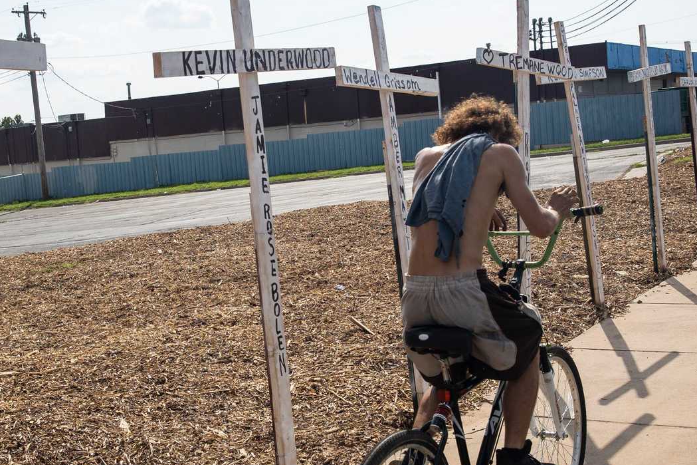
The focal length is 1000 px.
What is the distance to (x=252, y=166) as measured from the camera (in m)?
4.74

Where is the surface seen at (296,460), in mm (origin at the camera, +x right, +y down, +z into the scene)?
(-257, 1111, 4850)

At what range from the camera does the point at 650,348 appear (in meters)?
7.55

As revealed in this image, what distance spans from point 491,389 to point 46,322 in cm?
460

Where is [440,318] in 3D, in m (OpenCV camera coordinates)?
(0.35, 0.33, 3.81)

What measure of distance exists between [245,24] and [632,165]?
902 inches

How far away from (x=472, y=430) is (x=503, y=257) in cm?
544

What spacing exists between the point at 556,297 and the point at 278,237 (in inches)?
256

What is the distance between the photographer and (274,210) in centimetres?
2222

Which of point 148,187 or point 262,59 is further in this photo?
point 148,187

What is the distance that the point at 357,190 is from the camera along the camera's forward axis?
27.6 metres

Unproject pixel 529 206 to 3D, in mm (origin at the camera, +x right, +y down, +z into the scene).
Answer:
(701, -100, 3942)

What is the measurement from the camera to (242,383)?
22.4 feet

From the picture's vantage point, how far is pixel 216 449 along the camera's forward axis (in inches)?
219

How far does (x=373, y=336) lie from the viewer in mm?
8037

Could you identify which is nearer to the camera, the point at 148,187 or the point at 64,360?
the point at 64,360

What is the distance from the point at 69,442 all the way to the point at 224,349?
230cm

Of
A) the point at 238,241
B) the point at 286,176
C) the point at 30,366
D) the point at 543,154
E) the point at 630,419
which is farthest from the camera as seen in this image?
the point at 286,176

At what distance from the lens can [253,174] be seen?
187 inches

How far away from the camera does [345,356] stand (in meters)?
7.47

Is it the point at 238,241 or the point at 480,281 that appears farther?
the point at 238,241

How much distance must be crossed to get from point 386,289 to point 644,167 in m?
18.3

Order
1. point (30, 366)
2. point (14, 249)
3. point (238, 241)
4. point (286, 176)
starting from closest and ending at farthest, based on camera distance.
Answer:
point (30, 366) → point (238, 241) → point (14, 249) → point (286, 176)
